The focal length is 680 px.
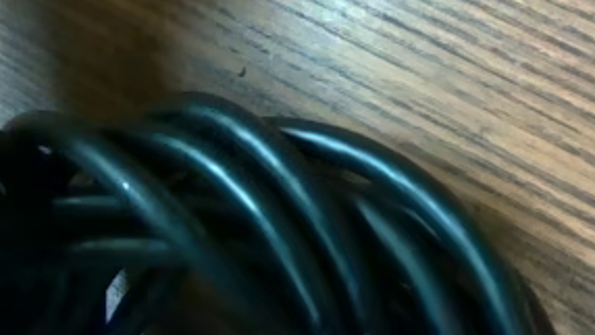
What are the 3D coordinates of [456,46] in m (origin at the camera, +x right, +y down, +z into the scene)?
(0.026, -0.020, 0.109)

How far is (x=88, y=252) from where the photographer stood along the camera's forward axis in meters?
0.114

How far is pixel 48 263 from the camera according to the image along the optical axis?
4.47 inches

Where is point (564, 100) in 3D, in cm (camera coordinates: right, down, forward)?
(4.2, -1.0, 10.3)

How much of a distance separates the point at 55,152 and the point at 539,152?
0.077 metres

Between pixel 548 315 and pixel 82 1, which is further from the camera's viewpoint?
pixel 82 1

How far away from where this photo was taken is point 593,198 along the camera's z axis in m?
0.103

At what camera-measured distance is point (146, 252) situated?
112mm

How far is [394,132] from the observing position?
0.114 metres

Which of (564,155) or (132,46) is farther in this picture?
(132,46)

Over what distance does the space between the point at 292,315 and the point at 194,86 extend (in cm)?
5.0

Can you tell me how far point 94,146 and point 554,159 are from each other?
0.071m

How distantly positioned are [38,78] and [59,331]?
5.5 centimetres

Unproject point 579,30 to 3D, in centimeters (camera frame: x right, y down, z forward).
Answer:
(4.3, -2.1, 10.1)

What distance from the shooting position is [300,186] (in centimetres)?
10.1

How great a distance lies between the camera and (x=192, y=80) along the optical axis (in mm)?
129

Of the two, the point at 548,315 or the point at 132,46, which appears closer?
the point at 548,315

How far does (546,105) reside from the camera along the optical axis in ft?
0.341

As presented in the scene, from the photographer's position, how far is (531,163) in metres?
0.106

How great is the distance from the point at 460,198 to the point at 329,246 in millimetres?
26

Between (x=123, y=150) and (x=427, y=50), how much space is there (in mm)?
52
